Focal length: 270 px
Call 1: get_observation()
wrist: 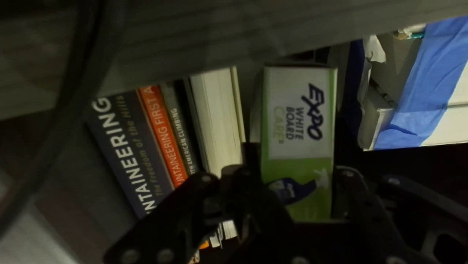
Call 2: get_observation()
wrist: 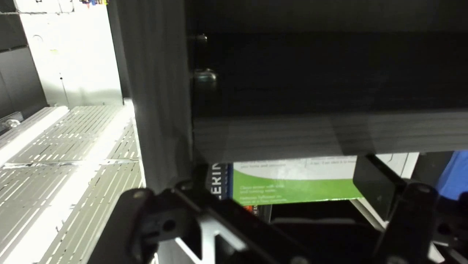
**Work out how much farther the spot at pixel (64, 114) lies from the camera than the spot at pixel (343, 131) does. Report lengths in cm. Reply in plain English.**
My estimate is 561.5 centimetres.

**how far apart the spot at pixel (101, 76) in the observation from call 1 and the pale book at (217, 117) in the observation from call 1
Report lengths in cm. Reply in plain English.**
Somewhere around 10.9 centimetres.

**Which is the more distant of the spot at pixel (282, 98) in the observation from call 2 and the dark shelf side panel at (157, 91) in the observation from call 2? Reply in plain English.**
The spot at pixel (282, 98) in the observation from call 2 is further away.

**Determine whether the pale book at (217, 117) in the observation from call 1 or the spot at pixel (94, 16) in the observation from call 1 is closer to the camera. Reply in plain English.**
The spot at pixel (94, 16) in the observation from call 1, it seems.

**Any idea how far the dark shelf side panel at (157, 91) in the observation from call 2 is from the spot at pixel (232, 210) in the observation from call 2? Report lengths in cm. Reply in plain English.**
I'd say 6.0 centimetres.

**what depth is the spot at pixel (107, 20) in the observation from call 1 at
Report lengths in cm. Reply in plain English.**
The depth is 7.1 centimetres.

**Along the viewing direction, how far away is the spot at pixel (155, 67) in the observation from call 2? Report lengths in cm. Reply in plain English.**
About 11.0 centimetres.

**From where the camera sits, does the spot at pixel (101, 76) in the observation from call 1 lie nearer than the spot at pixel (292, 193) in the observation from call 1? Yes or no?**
Yes

